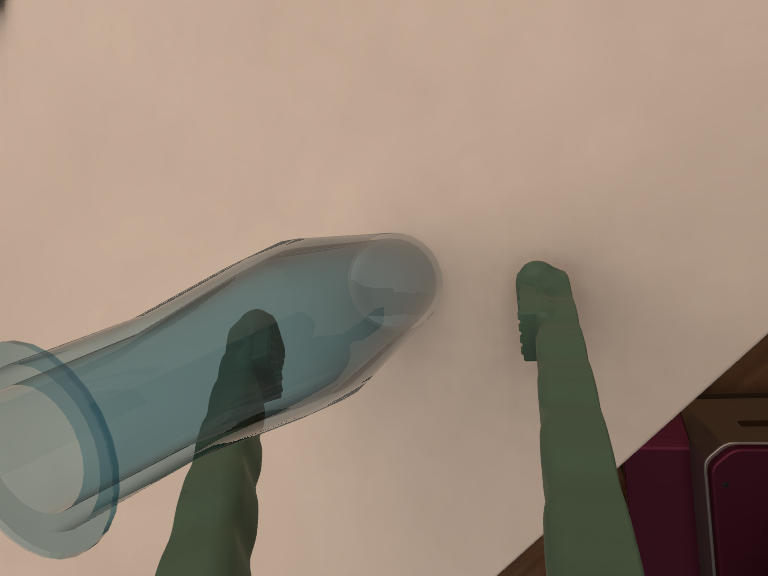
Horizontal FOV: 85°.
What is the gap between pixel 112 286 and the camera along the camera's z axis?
258 millimetres

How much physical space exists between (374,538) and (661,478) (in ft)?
2.272

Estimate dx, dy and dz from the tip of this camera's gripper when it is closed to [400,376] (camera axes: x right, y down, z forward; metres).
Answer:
(0.003, 0.034, 0.035)

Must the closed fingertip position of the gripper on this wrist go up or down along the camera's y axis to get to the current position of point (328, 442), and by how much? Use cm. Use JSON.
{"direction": "down", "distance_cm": 7.4}

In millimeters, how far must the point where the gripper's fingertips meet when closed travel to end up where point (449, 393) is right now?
57

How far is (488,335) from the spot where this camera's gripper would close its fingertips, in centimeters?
4.9

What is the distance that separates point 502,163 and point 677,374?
11.3 centimetres

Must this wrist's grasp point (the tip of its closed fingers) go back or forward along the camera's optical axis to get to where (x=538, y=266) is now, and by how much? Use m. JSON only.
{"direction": "back", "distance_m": 0.021}

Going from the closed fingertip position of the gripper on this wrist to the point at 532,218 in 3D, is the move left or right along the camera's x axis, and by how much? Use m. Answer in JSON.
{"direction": "right", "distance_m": 0.059}

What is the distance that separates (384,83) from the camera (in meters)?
0.190

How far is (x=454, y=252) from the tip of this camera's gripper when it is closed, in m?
0.042

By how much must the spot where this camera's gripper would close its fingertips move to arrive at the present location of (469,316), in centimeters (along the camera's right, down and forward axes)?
(3.5, 0.3, 2.1)

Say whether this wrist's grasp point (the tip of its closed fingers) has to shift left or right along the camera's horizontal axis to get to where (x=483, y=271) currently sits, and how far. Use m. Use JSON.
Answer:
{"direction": "right", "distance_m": 0.040}

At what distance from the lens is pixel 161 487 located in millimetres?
270

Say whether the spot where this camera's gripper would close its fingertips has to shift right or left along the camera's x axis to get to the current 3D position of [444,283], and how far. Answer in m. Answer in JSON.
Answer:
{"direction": "right", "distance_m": 0.023}

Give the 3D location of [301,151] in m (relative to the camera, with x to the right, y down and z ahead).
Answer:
(-0.041, -0.068, 0.207)

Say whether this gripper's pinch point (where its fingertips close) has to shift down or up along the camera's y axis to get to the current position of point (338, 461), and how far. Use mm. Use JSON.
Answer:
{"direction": "down", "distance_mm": 84}

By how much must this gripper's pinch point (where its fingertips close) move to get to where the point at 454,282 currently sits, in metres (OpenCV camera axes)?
(0.028, -0.013, 0.020)

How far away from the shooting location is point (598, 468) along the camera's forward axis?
0.071 meters

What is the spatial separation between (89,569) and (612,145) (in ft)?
1.398
